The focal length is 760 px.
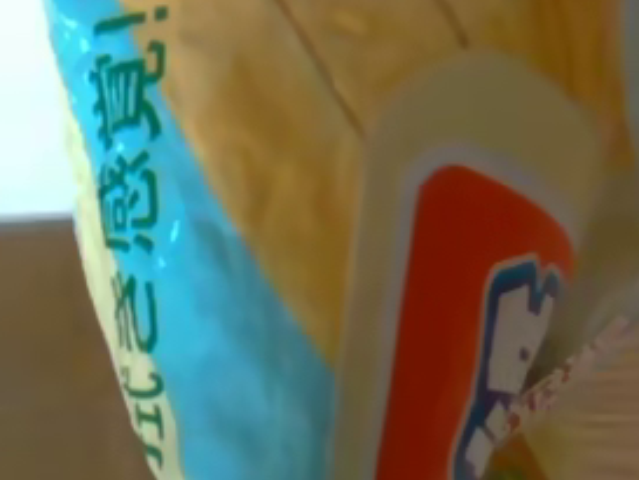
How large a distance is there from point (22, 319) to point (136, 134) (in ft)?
2.693

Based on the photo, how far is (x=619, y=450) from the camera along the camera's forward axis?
0.310 metres

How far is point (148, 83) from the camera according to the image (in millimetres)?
63

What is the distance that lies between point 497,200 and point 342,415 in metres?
0.023

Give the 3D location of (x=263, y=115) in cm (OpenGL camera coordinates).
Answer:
(-0.4, 1.0, -6.1)

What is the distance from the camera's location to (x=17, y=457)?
79.0cm

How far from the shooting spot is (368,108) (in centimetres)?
6.1

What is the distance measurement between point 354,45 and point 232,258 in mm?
20

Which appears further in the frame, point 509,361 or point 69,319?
point 69,319

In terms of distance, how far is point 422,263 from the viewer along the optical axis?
0.198 ft

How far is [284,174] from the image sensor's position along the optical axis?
0.060 m

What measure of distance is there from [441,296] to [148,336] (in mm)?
24

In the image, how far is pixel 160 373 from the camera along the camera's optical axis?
6.0 cm

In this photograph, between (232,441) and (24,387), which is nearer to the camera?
(232,441)

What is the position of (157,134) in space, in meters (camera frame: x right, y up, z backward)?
(-0.013, 0.008, -0.063)

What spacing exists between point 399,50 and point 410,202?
0.013 metres

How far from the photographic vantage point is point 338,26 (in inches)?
2.47

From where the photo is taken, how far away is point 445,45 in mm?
65

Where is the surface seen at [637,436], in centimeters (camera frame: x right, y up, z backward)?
(13.0, -8.0, -30.2)

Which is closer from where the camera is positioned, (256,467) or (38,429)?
(256,467)
